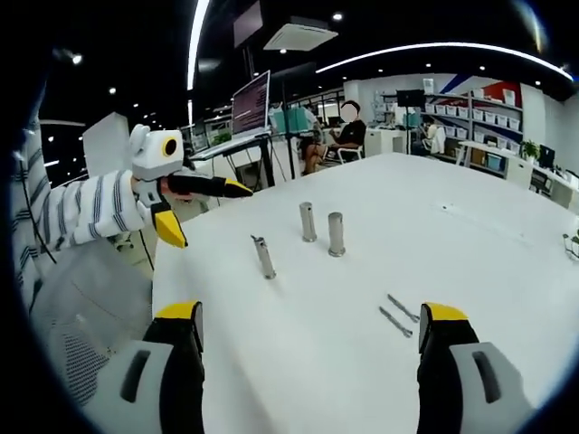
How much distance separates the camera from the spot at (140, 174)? 179mm
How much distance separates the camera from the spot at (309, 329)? 178mm
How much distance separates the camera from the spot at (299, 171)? 2304mm
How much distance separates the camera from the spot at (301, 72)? 1466mm
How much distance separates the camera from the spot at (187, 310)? 83mm
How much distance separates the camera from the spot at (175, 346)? 54mm
